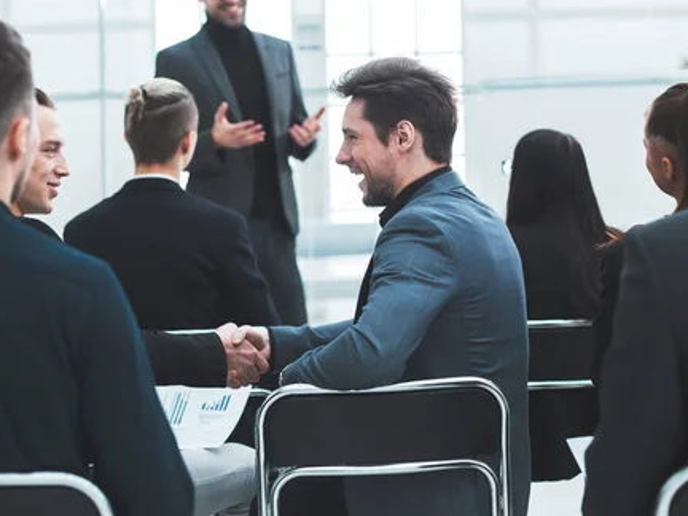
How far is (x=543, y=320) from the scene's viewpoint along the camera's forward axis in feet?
9.75

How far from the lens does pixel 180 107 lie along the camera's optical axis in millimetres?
3129

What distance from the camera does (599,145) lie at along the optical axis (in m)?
5.94

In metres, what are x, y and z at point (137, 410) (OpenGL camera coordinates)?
(-0.22, -0.16, -1.36)

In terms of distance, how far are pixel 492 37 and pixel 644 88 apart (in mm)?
736

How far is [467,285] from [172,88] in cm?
118

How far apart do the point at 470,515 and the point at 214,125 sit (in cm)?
223

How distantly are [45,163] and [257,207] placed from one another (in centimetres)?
154

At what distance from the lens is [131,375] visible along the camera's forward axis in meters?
1.35

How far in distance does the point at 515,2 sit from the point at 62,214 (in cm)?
231

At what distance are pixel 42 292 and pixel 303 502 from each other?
3.82ft

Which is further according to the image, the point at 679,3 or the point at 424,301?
the point at 679,3

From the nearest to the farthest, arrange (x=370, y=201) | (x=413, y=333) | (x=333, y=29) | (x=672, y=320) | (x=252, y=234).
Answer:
(x=672, y=320)
(x=413, y=333)
(x=370, y=201)
(x=252, y=234)
(x=333, y=29)

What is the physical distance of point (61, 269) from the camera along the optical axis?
52.5 inches

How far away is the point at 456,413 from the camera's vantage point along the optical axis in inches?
83.5

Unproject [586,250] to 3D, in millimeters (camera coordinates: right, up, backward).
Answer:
(603, 18, -3222)

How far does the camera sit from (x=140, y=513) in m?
1.39

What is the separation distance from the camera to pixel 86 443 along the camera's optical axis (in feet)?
4.55

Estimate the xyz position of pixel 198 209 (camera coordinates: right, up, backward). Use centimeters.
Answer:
(-33, 11, -292)

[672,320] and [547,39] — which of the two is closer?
[672,320]

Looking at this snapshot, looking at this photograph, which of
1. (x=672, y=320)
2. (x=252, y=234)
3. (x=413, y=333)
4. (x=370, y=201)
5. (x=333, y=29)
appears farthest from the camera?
(x=333, y=29)

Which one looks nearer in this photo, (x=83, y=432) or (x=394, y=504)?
(x=83, y=432)

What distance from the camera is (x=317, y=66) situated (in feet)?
19.4
